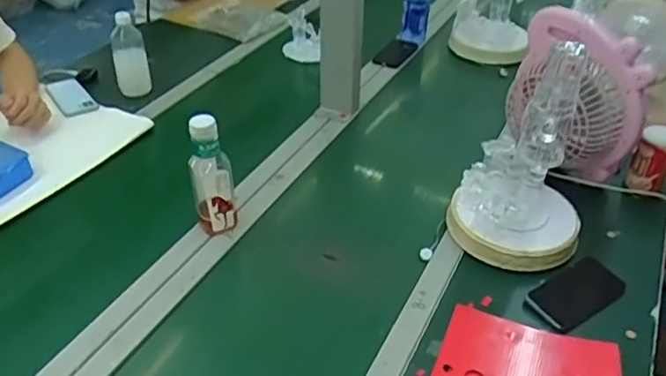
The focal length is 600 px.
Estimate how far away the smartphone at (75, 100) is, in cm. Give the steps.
Opposite edges: (45, 85), (99, 106)
True size parallel to the image plane ≈ 13.3 cm
Size in pixels = √((99 - 45)² + (106 - 85)²) = 58 px
Distance = focal length · true size / size in pixels = 600 · 13.3 / 58 = 137.6 cm
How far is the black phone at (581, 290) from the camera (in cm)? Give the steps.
Opposite edges: (540, 316), (610, 270)
True size parallel to the image plane ≈ 12.7 cm
Size in pixels = √((610 - 540)² + (316 - 270)²) = 84 px
Distance = focal length · true size / size in pixels = 600 · 12.7 / 84 = 90.7 cm
